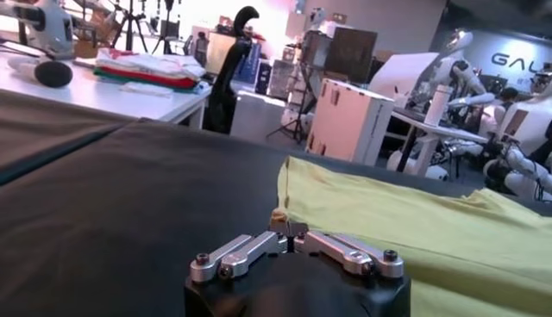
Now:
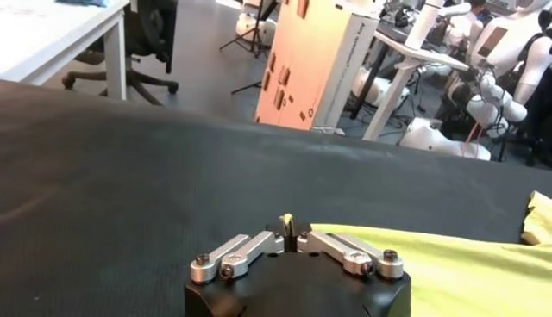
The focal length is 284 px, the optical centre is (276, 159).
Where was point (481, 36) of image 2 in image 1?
[505, 118]
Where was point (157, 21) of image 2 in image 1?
[220, 112]
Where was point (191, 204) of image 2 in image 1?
[255, 173]
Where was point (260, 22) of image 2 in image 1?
[302, 115]
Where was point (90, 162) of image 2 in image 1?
[204, 152]
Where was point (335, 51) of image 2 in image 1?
[360, 126]
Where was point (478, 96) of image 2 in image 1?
[513, 172]
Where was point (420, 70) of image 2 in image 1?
[450, 149]
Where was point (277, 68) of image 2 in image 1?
[315, 145]
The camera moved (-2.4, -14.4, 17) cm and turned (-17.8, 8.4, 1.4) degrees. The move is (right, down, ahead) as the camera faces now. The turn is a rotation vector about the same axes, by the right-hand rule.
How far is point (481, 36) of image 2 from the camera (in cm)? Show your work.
Same point in image 1: (505, 118)
Lens distortion: small
Without the rotation = (505, 118) rotated by (17.8, -8.4, -1.4) degrees = (459, 25)
Parallax in x = 459 − 481 = -22 px
Pixels from centre = 459 − 276 = 183 px
Depth = (focal length × move right − pixels from centre × move ahead) ÷ parallax = (284 × (-2.4) − 183 × 17) ÷ (-22) = (-681.6 − 3111) ÷ (-22) = -3792.6 ÷ (-22) = 172.4 cm
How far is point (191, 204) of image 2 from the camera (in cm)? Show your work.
Same point in image 1: (255, 173)
Lens distortion: small
Without the rotation = (255, 173) rotated by (17.8, -8.4, -1.4) degrees = (210, 83)
Parallax in y = 83 − 204 = -121 px
Pixels from centre = 83 − 159 = -76 px
Depth = (focal length × move down − pixels from centre × move ahead) ÷ parallax = (284 × (-14.4) − (-76) × 17) ÷ (-121) = (-4089.6 − (-1292)) ÷ (-121) = -2797.6 ÷ (-121) = 23.1 cm
